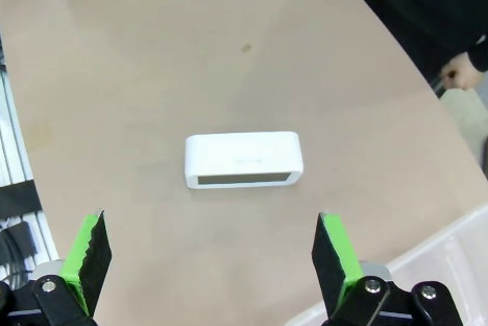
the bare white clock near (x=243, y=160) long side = 13.3 cm
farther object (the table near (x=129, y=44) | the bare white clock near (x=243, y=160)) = the table
